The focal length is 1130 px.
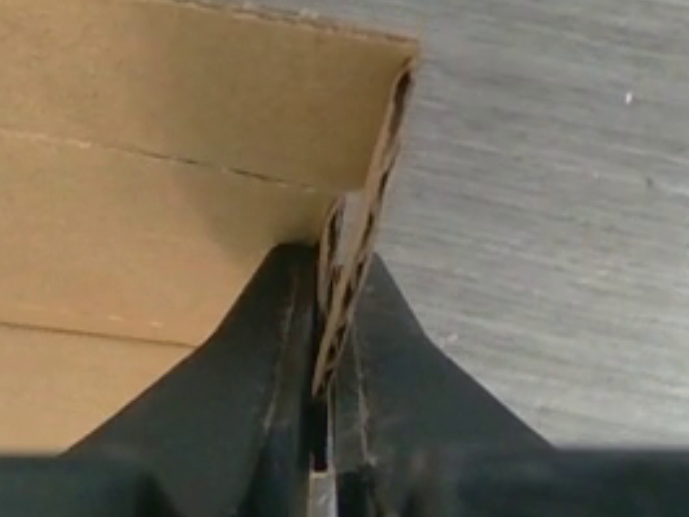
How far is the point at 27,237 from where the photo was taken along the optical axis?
0.170m

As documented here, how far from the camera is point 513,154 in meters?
0.269

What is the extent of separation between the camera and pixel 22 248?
18.1cm

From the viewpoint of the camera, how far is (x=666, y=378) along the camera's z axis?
0.880 feet

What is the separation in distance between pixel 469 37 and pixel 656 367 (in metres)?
0.090

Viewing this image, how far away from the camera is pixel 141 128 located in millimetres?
116

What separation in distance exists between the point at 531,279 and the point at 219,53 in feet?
0.570

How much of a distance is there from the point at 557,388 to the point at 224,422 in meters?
0.191

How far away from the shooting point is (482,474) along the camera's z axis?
3.6 centimetres

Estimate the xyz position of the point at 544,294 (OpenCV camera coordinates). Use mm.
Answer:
(47, 8, 270)

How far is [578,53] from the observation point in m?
0.267

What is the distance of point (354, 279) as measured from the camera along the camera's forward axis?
0.377 ft

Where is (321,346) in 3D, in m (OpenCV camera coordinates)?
(-0.002, 0.009, 0.114)

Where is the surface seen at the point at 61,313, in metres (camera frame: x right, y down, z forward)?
(-0.062, 0.011, 0.247)

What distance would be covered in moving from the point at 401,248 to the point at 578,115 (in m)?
0.053

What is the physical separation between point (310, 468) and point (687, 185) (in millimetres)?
178

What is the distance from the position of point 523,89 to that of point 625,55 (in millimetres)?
25

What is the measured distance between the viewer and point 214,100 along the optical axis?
0.112 m
